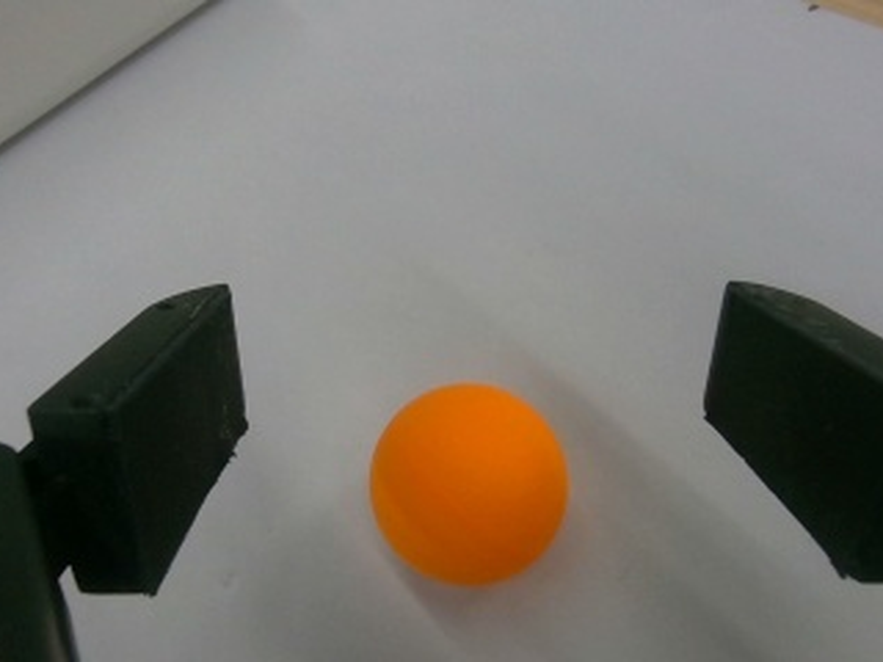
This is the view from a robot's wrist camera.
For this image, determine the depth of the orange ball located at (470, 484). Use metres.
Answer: Depth: 0.113 metres.
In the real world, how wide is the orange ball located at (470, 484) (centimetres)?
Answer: It's about 3.9 centimetres across.
